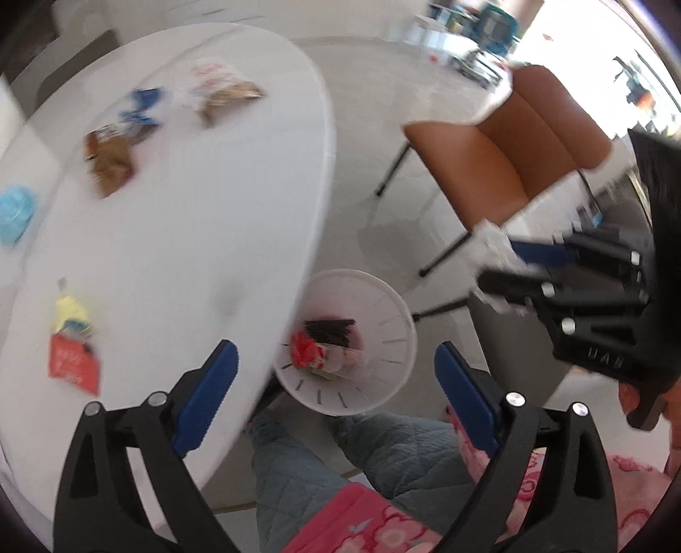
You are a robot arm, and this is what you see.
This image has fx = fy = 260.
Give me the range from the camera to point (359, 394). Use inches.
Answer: approximately 18.5in
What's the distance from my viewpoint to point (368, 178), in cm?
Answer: approximately 119.4cm
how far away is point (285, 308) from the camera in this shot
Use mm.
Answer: approximately 207mm
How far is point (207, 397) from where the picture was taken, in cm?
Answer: approximately 7.9cm
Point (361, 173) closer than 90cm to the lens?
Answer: nope
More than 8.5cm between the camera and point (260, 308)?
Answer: yep
